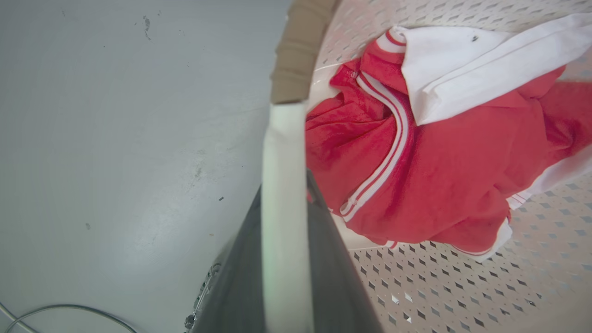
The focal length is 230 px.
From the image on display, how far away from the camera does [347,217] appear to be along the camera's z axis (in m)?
0.235

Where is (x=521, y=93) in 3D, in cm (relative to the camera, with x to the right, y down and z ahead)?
(20.3, -6.0, 19.2)

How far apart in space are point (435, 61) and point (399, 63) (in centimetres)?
2.9

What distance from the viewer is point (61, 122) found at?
1.271 feet

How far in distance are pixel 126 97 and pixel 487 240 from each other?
52.1 centimetres

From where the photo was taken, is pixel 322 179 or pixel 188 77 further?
pixel 188 77

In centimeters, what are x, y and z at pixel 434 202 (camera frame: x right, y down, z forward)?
(12.3, 3.7, 19.7)

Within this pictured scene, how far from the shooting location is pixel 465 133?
0.625 ft

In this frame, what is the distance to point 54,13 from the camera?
14.95 inches

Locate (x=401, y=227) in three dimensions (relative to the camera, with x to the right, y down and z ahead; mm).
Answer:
(98, 62, 207)

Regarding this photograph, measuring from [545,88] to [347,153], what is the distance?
180mm

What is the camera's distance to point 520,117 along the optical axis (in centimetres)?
19.0

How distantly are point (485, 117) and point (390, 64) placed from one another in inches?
3.73

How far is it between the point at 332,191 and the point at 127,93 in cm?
37.9

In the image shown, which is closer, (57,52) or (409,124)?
(409,124)

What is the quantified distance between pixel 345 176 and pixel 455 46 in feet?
0.472

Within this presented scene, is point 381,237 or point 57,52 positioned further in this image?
point 57,52

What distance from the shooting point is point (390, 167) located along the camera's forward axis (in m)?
0.210

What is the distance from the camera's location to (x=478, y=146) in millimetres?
188

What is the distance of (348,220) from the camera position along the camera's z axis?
0.772ft

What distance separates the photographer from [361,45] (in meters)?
0.201
